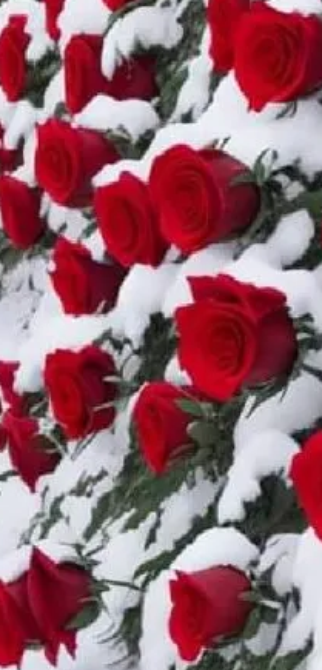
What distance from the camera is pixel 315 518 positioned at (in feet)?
5.14

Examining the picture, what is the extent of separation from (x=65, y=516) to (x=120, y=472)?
7.4 inches

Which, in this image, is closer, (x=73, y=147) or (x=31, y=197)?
(x=73, y=147)

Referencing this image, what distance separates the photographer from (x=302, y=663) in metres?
1.91

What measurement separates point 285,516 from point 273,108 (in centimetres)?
65

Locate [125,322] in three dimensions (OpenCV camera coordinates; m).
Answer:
(-0.06, -0.02, 2.50)

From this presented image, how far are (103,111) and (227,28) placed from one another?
0.61 m

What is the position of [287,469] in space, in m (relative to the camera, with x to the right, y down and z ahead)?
(0.18, 0.19, 2.03)

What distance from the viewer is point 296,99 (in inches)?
86.8

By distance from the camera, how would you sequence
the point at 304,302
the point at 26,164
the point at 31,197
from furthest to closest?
the point at 26,164 > the point at 31,197 > the point at 304,302

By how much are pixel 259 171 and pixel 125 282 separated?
1.59ft

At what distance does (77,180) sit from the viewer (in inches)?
106

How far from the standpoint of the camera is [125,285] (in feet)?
8.28

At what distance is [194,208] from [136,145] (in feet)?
2.80

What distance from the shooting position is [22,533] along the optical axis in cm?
307

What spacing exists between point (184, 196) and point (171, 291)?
341mm

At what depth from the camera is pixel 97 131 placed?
2.88m

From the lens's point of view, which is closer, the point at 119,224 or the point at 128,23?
the point at 119,224

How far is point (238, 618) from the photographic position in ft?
6.38

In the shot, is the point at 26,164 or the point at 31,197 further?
the point at 26,164

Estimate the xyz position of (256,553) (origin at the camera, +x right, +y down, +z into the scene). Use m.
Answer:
(0.14, 0.31, 2.01)

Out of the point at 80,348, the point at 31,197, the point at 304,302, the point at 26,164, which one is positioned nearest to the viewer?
the point at 304,302

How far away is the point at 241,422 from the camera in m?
2.13
